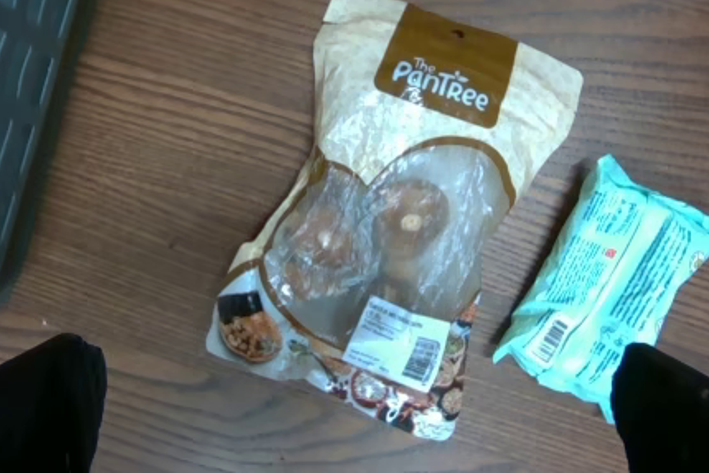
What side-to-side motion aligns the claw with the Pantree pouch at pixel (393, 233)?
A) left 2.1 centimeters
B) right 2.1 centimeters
B) right 2.1 centimeters

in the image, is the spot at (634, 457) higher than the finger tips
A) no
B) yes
A) no

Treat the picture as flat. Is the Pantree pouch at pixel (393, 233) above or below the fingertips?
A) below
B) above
B) above

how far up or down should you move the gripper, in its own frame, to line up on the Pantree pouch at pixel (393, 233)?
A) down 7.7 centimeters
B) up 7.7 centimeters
A) down 7.7 centimeters

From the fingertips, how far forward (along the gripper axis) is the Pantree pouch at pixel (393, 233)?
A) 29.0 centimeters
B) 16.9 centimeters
B) 16.9 centimeters

